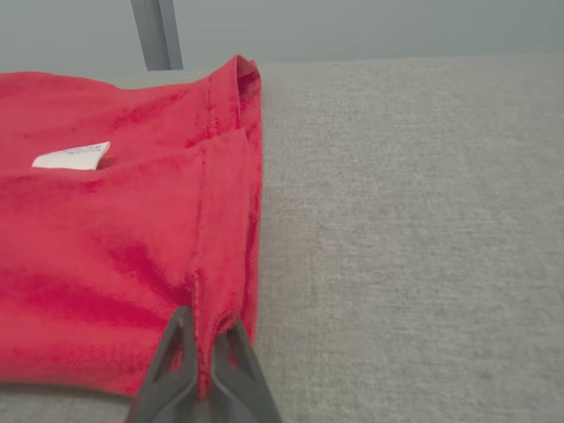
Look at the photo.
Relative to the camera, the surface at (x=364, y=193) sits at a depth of seventeen centimetres.
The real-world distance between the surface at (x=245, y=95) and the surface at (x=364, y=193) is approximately nine centimetres.
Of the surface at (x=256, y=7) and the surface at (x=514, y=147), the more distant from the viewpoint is the surface at (x=256, y=7).
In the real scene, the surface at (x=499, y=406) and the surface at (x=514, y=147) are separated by thirteen centimetres, point to point.
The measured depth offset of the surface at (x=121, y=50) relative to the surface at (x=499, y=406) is forty-eight centimetres.
